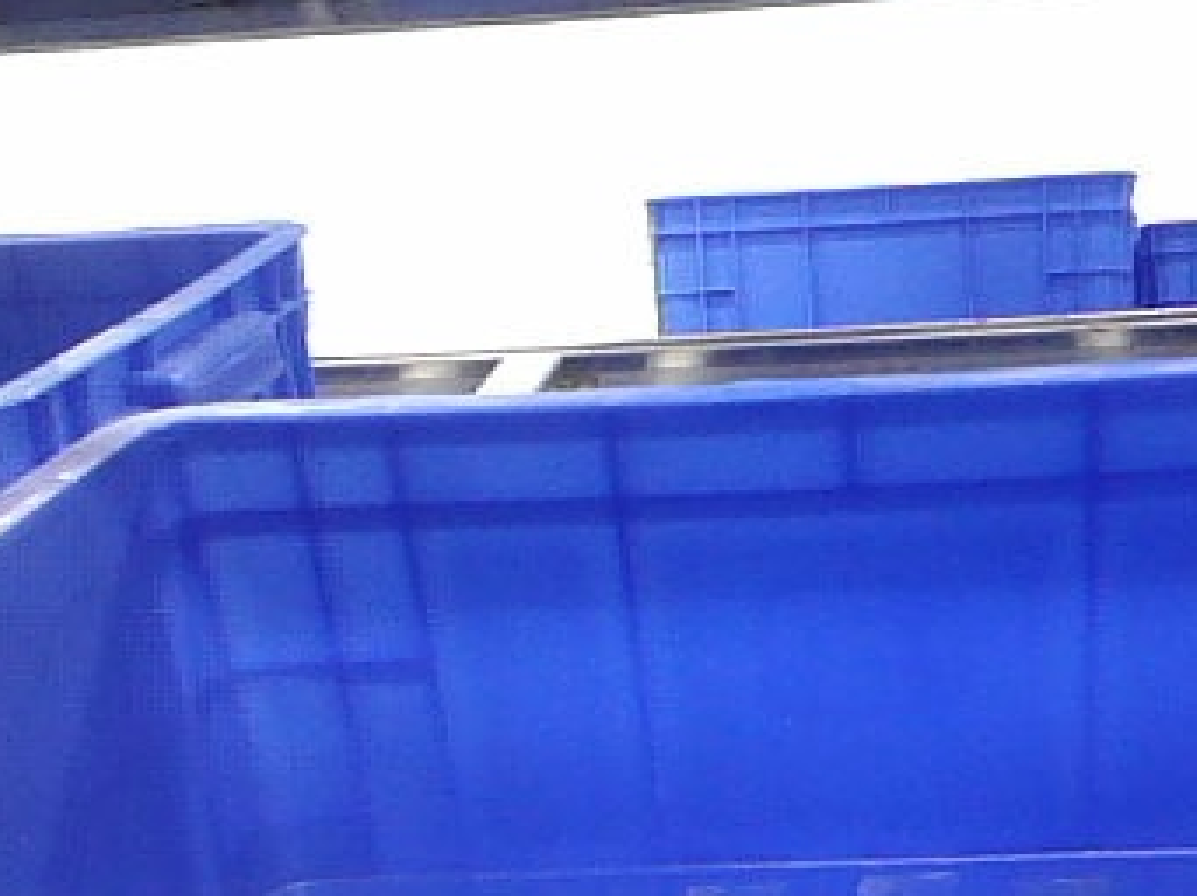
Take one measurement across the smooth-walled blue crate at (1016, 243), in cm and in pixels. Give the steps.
True size ≈ 39.4 cm
Edge pixels: (657, 268), (1136, 240)
Apparent size = sqrt((1136 - 657)^2 + (268 - 240)^2) = 480 px
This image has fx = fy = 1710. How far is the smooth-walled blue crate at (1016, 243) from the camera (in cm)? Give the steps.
Depth = focal length * true size / apparent size = 1710 * 39.4 / 480 = 140.4 cm
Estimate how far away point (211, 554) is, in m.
0.509
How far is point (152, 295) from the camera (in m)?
0.808
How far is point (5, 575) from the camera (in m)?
0.415
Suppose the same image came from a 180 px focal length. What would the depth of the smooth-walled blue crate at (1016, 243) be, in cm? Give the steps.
Depth = focal length * true size / apparent size = 180 * 39.4 / 480 = 14.8 cm
